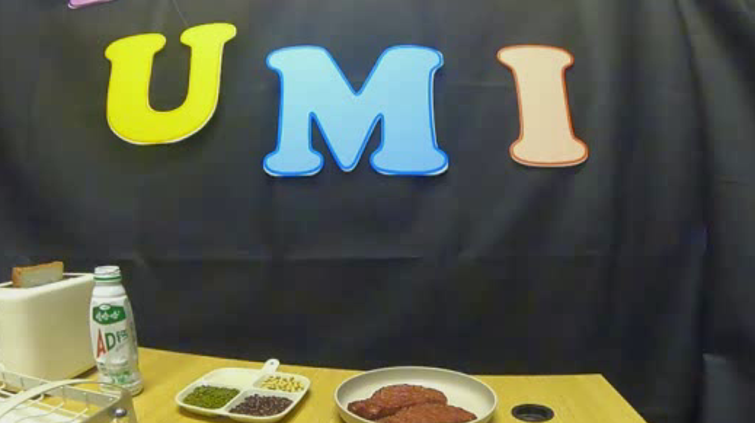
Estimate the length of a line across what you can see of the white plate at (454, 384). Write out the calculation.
Physical span ≈ 19.8 cm
Edges: (335, 405), (496, 405)
Span in the image = 496 - 335 = 161 px
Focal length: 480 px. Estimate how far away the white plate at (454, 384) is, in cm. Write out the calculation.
Depth = focal length × physical span / span in the image = 480 × 19.8 / 161 = 59.0 cm
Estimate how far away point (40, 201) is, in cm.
88.2
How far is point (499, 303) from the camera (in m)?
0.87
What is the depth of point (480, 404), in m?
0.55
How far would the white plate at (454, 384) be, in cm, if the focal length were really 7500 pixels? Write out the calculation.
Depth = focal length × physical span / span in the image = 7500 × 19.8 / 161 = 922.4 cm
